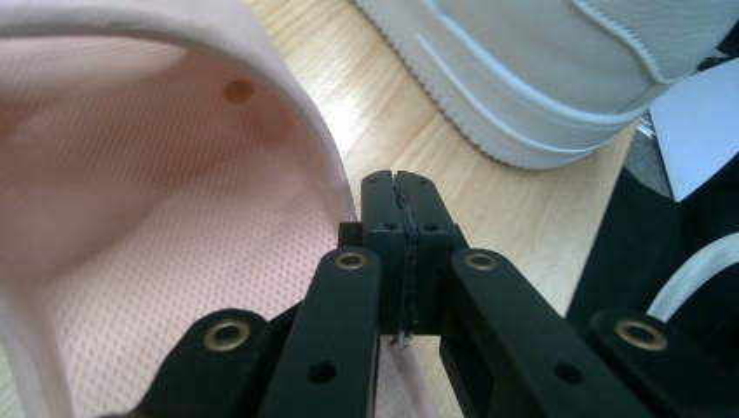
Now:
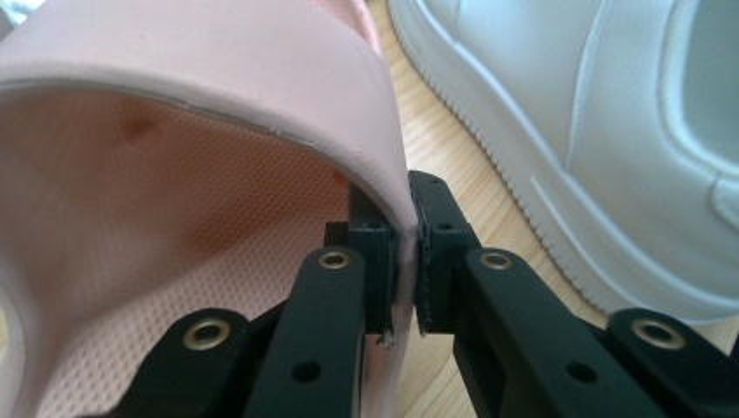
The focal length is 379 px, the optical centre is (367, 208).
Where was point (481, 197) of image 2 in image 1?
[375, 68]
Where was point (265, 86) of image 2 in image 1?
out of view
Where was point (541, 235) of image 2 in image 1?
[436, 98]
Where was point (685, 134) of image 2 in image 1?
out of view
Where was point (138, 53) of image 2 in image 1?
out of view
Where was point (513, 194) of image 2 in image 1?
[406, 62]
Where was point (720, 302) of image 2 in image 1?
[593, 121]
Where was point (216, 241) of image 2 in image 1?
[74, 132]
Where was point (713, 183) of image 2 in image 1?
out of view
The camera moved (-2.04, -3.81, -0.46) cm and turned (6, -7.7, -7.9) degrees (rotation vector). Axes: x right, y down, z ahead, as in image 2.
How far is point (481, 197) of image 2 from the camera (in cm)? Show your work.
Match in image 1: (375, 68)
Lens distortion: small
Corrected for the turn = (375, 68) rotated by (-6, 7.7, 7.9) degrees = (441, 116)
Shift in y = 116 − 197 = -81 px
Pixels from centre = 116 − 208 = -92 px
Depth = (focal length × move down − pixels from centre × move ahead) ÷ shift = (379 × (-3.81) − (-92) × (-0.46)) ÷ (-81) = (-1443.99 − 42.32) ÷ (-81) = -1486.31 ÷ (-81) = 18.3 cm
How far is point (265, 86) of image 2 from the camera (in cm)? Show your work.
Match in image 1: out of view, so can't triangulate
Estimated depth ≈ 7.7 cm
